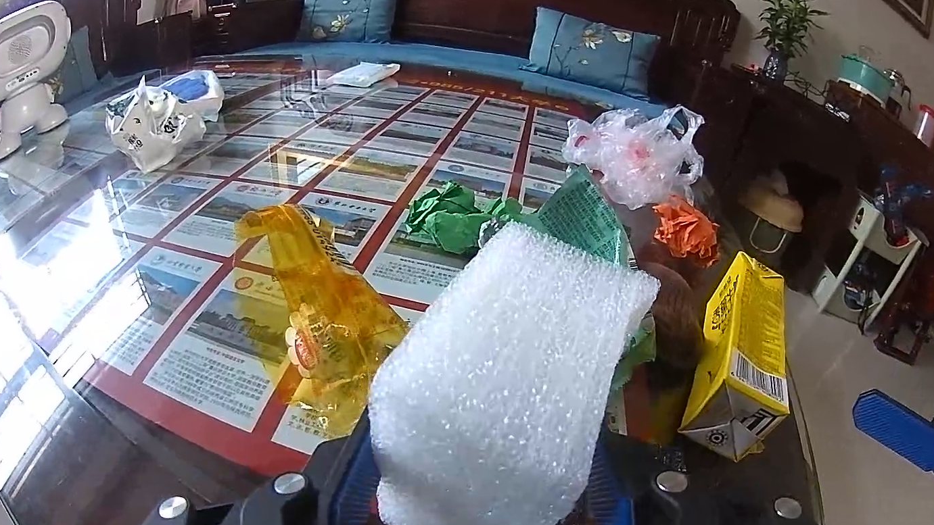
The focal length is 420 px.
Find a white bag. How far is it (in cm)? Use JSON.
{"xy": [153, 129], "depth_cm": 30.2}
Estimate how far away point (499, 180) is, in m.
0.370
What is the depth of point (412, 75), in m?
0.694
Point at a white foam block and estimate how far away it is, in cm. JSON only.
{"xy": [505, 389], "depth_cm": 8.6}
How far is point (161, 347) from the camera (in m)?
0.172
